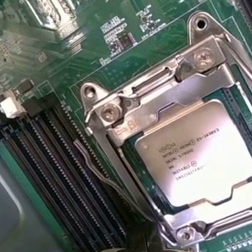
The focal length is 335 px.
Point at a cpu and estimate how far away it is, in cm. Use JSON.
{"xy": [198, 154], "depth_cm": 14.6}
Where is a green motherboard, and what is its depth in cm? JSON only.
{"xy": [126, 28], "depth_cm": 14.4}
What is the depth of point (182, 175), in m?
0.151
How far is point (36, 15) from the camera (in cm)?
15.0
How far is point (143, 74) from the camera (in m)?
0.145
